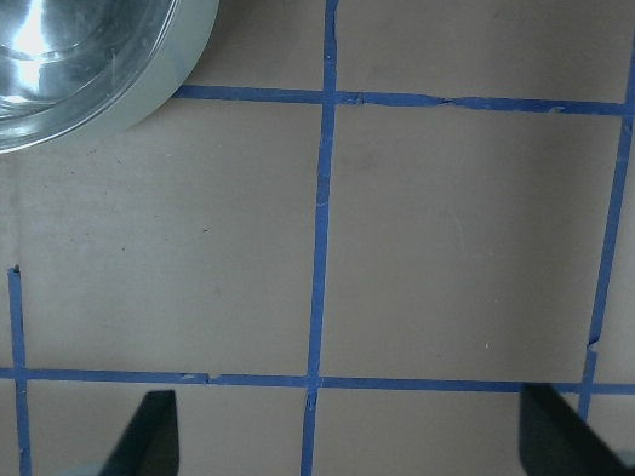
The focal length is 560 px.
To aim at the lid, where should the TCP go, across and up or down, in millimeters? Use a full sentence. For the TCP to aim directly at the lid, the required in-plane correction is 187 millimetres to the left and 162 millimetres up.
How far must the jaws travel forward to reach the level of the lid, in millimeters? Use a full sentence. Along where the gripper points, the separation between its tips and the lid is 235 millimetres.
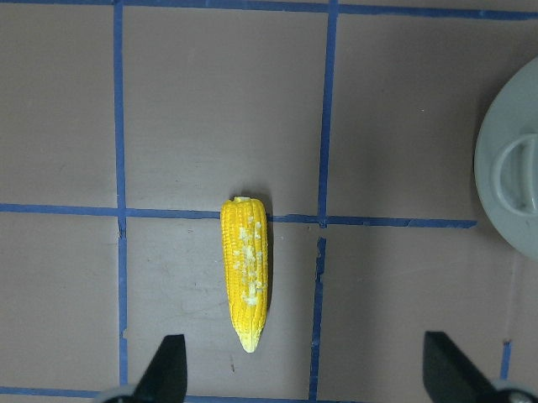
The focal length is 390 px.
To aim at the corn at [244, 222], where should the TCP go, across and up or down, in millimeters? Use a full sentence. For the TCP to aim directly at the corn, the required in-plane correction is 43 millimetres to the left and 7 millimetres up.
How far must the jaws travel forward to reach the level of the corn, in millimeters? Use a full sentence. Along where the gripper points, the separation between its tips and the corn is 256 millimetres.
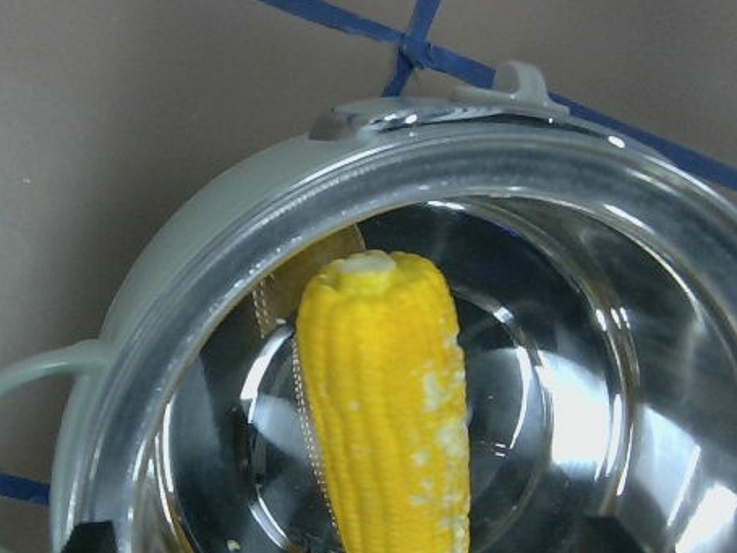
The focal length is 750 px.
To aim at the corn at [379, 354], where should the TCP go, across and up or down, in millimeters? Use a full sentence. For the TCP to aim directly at the corn at [379, 354], the required in-plane correction is 18 millimetres to the right and 21 millimetres up.
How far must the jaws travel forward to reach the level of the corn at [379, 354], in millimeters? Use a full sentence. Along where the gripper points, the separation between its tips and the corn at [379, 354] is 82 millimetres.
